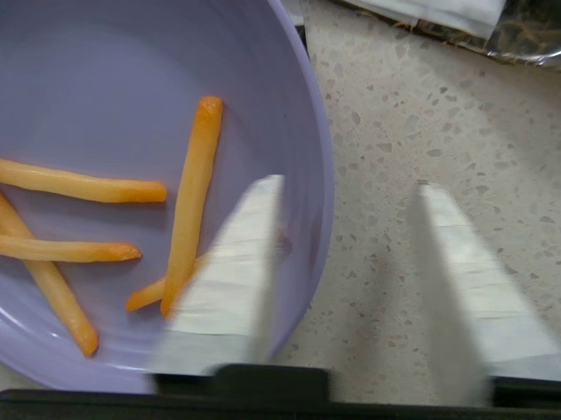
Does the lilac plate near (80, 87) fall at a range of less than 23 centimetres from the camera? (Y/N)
Y

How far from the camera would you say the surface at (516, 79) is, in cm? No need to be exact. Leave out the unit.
12

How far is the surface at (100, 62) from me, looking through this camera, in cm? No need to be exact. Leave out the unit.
17

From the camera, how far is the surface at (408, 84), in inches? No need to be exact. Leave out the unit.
5

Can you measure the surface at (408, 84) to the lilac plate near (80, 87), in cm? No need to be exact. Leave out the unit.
14

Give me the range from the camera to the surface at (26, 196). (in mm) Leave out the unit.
189

